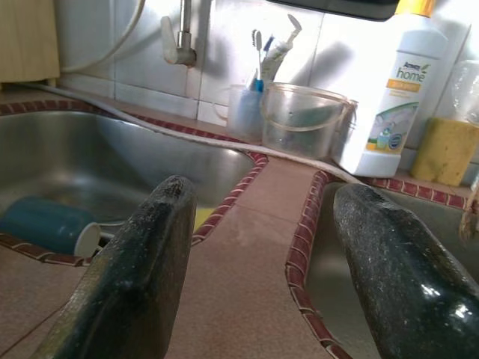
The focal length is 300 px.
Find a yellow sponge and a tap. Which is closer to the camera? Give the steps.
Yellow sponge: pixel (450, 141), depth ≈ 44.0 cm
Tap: pixel (178, 52), depth ≈ 49.4 cm
Depths: 44.0 < 49.4
Closer to the camera: yellow sponge
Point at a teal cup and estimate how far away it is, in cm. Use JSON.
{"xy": [62, 228], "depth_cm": 37.0}
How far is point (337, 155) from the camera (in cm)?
45.0
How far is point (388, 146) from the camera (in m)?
0.414
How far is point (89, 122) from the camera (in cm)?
55.0
